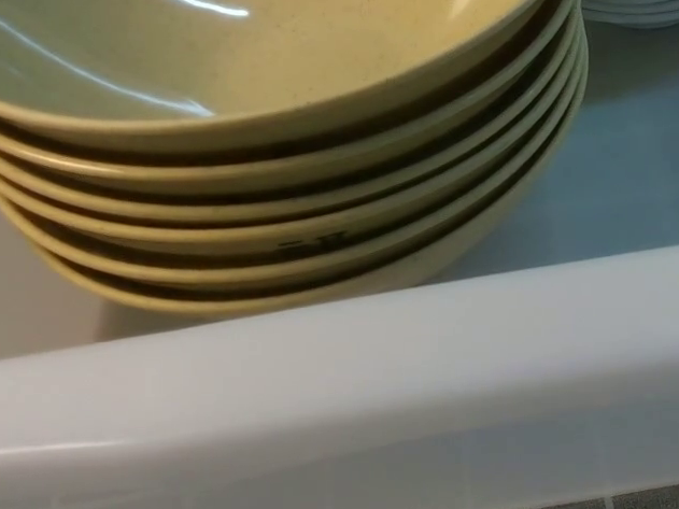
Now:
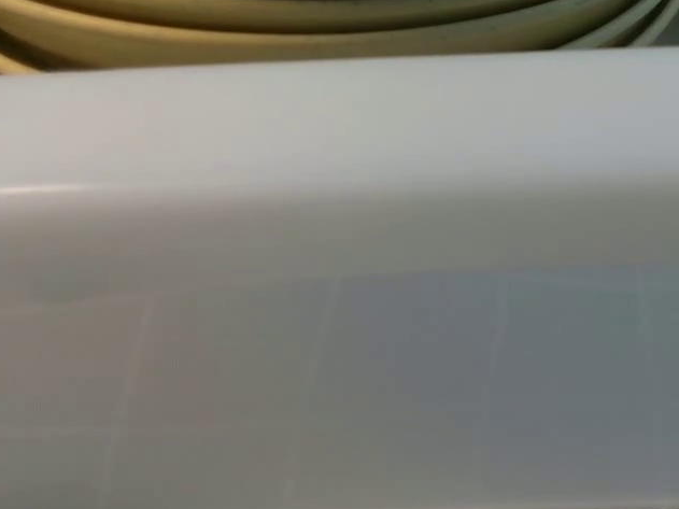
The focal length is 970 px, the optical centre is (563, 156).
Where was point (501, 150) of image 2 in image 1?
[452, 368]
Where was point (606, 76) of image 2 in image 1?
[513, 299]
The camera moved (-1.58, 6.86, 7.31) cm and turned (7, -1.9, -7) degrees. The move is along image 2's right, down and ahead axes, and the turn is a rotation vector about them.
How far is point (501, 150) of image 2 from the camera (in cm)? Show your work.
Same point in image 1: (452, 368)
Lens distortion: small
Without the rotation = (452, 368) rotated by (-7, 1.9, 7) degrees = (448, 481)
Disparity in y = 481 - 150 = 331 px
Pixels from centre = 481 - 156 = 325 px
Depth = (focal length * move down - pixels from centre * move ahead) / disparity = (970 * 6.86 - 325 * 7.31) / 331 = (6654.2 - 2375.75) / 331 = 4278.45 / 331 = 12.9 cm
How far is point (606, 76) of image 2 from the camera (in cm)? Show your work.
Same point in image 1: (513, 299)
Lens distortion: small
Without the rotation = (513, 299) rotated by (-7, 1.9, 7) degrees = (519, 417)
Disparity in y = 417 - 76 = 341 px
Pixels from centre = 417 - 156 = 261 px
Depth = (focal length * move down - pixels from centre * move ahead) / disparity = (970 * 6.86 - 261 * 7.31) / 341 = (6654.2 - 1907.91) / 341 = 4746.29 / 341 = 13.9 cm
